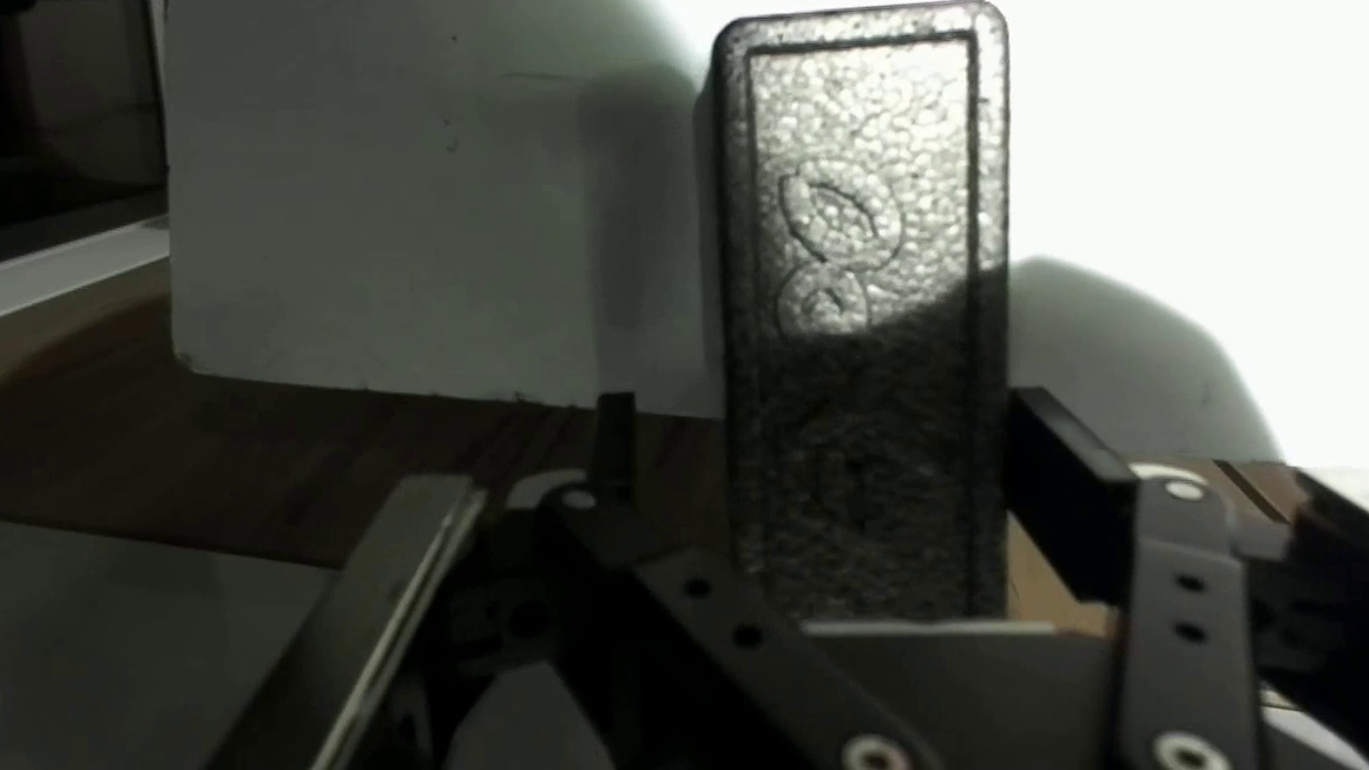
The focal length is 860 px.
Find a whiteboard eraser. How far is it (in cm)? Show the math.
Pixel: (862, 276)
Endpoints: (719, 311), (1007, 311)
Apparent size = 1007 - 719 = 288 px
True size: about 5.1 cm
Depth = focal length * true size / apparent size = 860 * 5.1 / 288 = 15.2 cm
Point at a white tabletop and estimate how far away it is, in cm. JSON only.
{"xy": [414, 229], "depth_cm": 19.6}
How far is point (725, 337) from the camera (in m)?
0.160
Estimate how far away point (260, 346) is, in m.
0.204
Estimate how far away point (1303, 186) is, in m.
0.168
